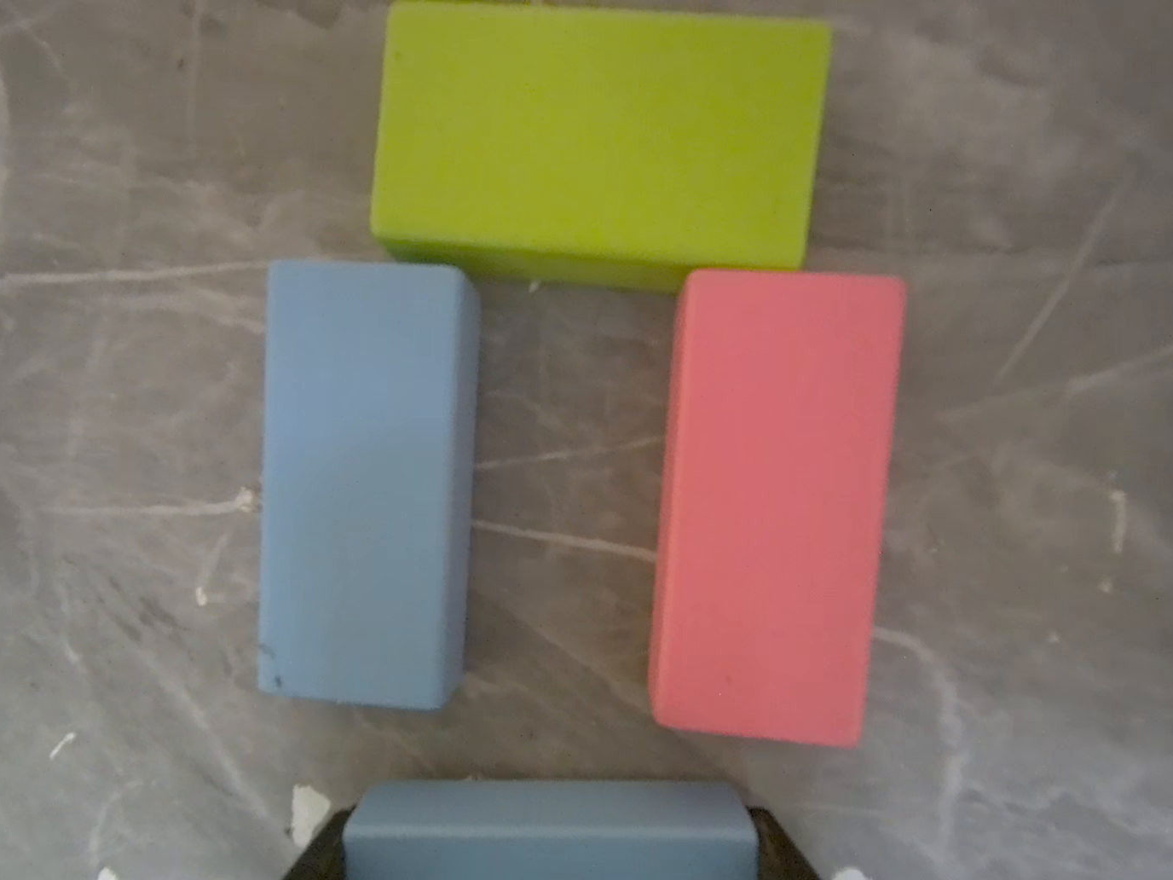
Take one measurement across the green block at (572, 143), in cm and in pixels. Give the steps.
Real size ~ 5.5 cm
Edge pixels: (377, 128), (817, 162)
Size in the image = sqrt((817 - 377)**2 + (162 - 128)**2) = 441 px
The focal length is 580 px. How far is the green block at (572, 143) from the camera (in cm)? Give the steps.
Depth = focal length * real size / size in the image = 580 * 5.5 / 441 = 7.2 cm
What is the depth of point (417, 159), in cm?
7.4
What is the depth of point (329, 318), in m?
0.08
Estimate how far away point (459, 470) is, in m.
0.08
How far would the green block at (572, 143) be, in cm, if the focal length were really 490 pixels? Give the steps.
Depth = focal length * real size / size in the image = 490 * 5.5 / 441 = 6.1 cm
